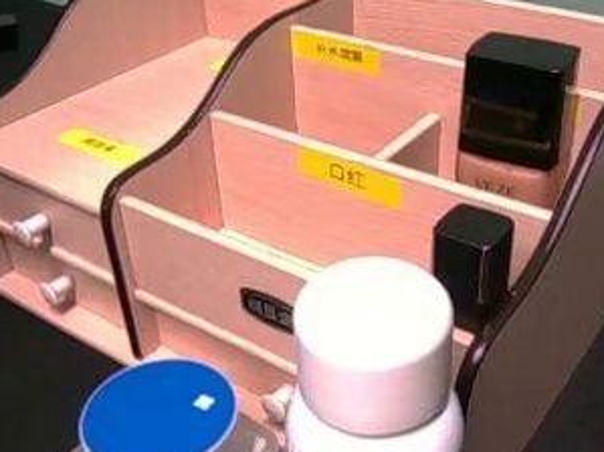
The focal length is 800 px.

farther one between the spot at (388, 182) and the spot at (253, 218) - The spot at (253, 218).
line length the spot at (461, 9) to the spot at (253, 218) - 14.0 cm.
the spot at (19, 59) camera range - 70.7 cm.
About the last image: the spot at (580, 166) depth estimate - 26.4 cm.
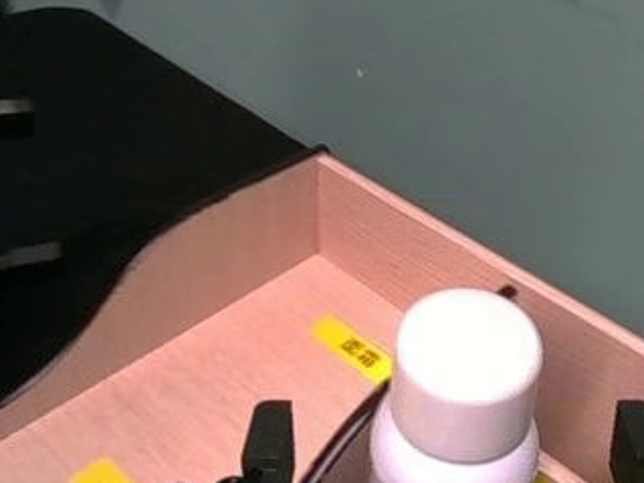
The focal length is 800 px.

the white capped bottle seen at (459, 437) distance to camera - 18.3 cm.
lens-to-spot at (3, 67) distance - 70.2 cm.
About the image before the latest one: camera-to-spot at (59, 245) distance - 37.3 cm.
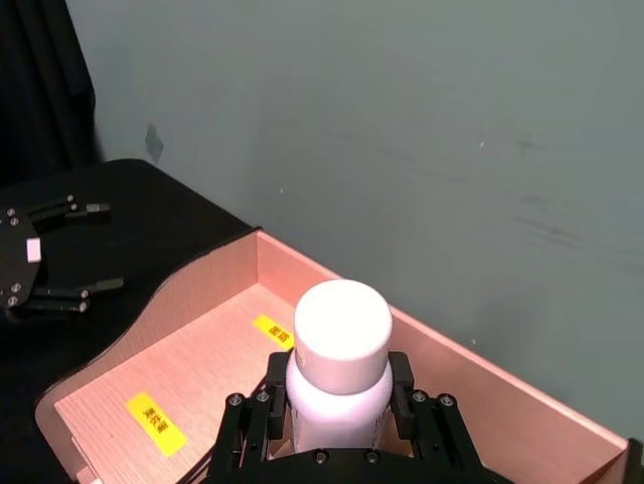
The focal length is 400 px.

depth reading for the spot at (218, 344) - 29.6 cm.
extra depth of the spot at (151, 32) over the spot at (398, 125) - 21.9 cm.
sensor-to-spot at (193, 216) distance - 60.9 cm.
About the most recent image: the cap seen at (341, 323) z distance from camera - 13.0 cm.
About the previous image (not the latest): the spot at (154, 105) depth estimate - 65.5 cm.
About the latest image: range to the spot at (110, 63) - 71.8 cm.
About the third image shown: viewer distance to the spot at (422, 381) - 26.4 cm.
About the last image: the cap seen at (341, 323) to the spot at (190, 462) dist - 15.8 cm.
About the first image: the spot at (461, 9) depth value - 37.6 cm.
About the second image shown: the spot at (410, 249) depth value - 32.2 cm.
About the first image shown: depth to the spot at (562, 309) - 29.3 cm.
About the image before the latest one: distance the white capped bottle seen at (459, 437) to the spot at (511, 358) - 2.1 cm.
